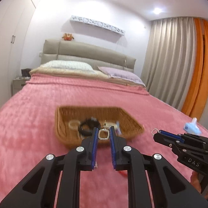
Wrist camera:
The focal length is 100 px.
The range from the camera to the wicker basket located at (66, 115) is 349 mm.
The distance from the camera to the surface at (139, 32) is 1904 mm.
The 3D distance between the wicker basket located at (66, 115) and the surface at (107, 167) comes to 234 mm.
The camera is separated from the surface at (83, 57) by 1579 mm.
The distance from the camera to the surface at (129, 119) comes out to 392 mm.
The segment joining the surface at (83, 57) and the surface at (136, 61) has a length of 1356 mm.
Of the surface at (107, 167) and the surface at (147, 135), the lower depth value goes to the surface at (107, 167).
